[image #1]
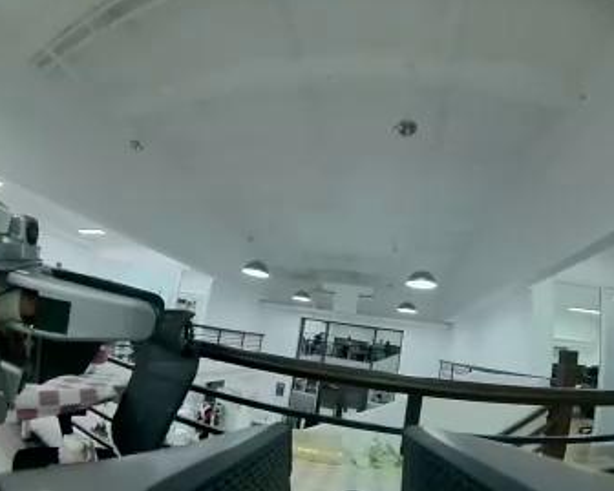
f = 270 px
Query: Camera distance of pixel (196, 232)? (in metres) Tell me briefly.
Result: It's 5.46 m away.
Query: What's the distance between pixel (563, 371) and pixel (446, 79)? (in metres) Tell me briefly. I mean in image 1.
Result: Around 3.04 m.
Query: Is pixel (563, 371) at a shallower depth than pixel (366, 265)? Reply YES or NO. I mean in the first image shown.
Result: YES
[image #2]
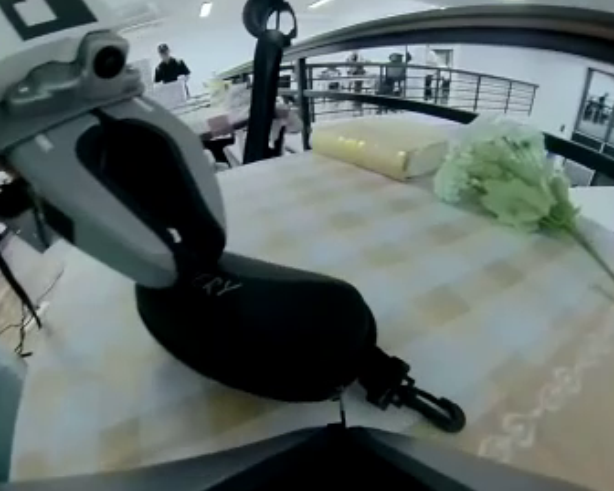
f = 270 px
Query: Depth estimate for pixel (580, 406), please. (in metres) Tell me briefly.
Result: About 0.09 m.
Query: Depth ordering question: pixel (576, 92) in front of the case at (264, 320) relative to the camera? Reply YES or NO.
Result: NO
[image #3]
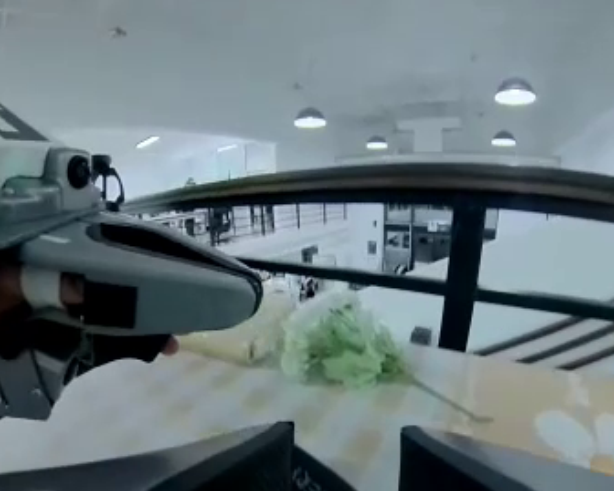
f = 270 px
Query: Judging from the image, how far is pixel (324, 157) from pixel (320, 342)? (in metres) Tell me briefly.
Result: Best guess: 6.42 m.
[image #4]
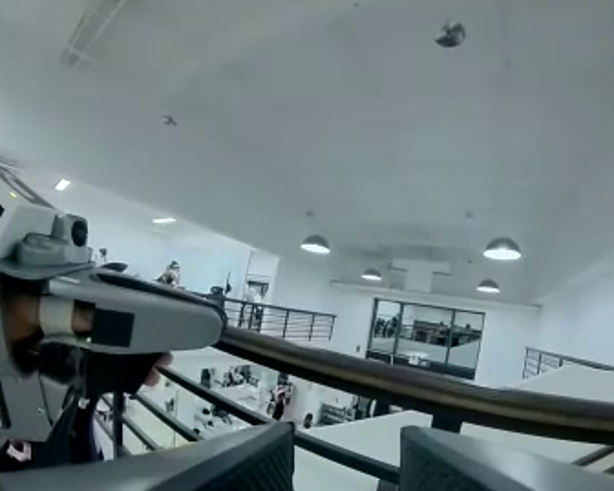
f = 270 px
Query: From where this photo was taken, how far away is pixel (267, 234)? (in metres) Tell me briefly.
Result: Roughly 5.97 m from the viewpoint.
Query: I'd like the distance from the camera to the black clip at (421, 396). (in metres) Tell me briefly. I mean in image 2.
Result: Looks like 0.12 m.
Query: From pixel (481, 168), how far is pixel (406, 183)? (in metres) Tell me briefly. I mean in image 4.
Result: Best guess: 1.07 m.
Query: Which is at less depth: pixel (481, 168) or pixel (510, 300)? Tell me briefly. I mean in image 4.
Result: Pixel (481, 168), I think.
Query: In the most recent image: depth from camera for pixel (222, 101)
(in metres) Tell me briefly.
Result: Estimated at 3.27 m.
